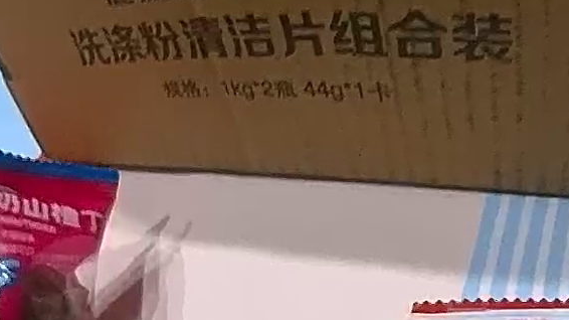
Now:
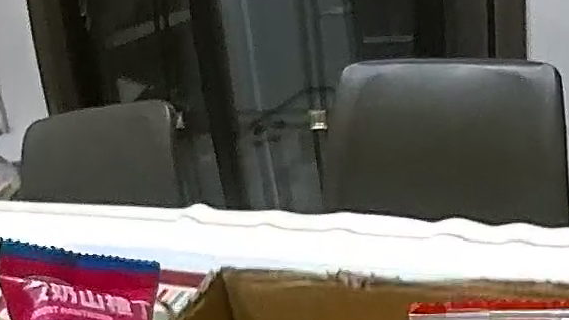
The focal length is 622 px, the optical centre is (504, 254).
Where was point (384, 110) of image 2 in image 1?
out of view
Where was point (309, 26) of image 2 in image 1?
out of view
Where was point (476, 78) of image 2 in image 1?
out of view
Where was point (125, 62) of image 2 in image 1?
out of view
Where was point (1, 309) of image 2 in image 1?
out of view
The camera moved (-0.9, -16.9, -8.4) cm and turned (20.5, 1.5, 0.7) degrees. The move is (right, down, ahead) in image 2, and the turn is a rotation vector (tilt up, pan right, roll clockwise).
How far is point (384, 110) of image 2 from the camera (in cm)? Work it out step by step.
Match in image 1: out of view, so can't triangulate
Estimated depth: about 94.1 cm
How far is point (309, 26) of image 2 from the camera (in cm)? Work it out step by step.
Match in image 1: out of view, so can't triangulate
Estimated depth: about 149.7 cm
